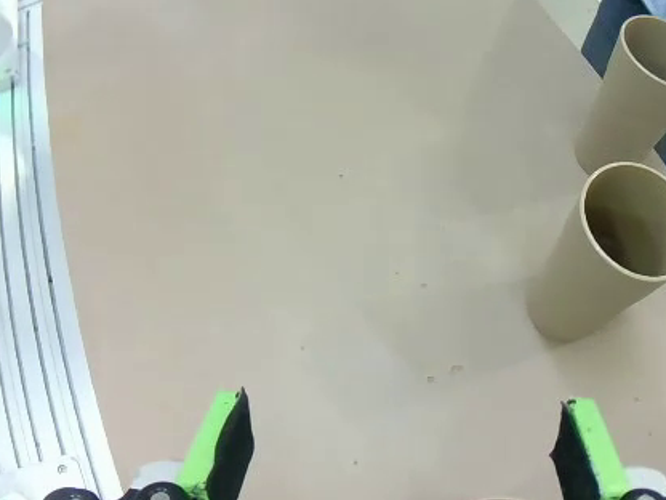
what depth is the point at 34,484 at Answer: 523 mm
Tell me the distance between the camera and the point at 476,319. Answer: 472 mm
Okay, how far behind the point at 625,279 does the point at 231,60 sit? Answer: 282 mm
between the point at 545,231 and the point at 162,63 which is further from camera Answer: the point at 162,63
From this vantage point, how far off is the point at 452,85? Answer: 583 mm
